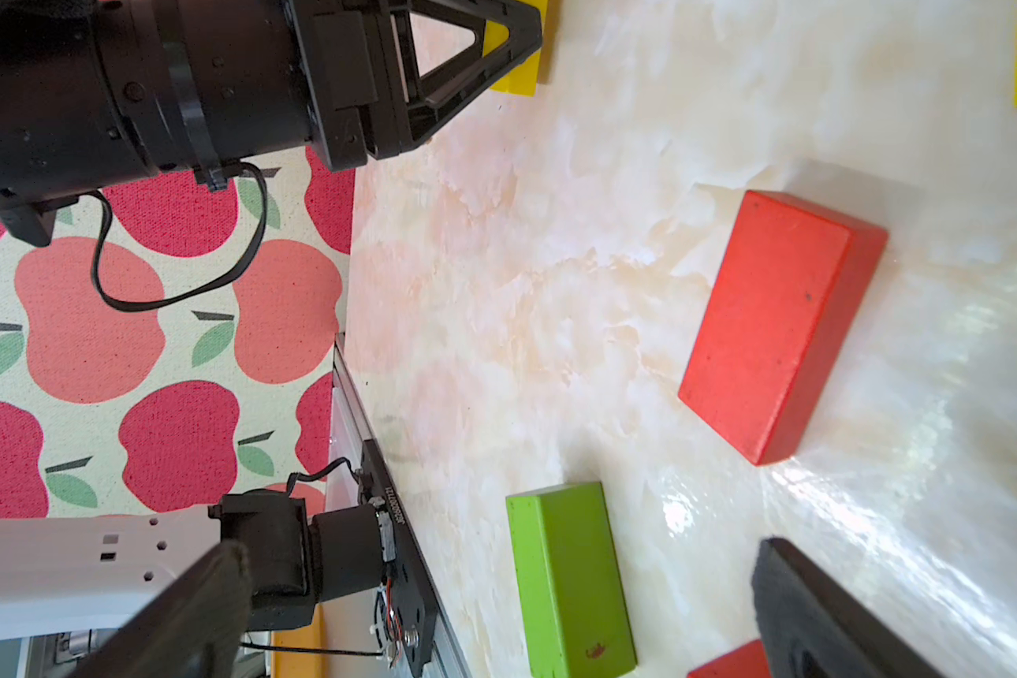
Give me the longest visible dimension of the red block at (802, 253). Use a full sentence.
Measured end to end, the red block at (802, 253) is approximately 0.060 meters.
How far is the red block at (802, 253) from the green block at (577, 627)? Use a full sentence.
The red block at (802, 253) and the green block at (577, 627) are 0.143 meters apart.
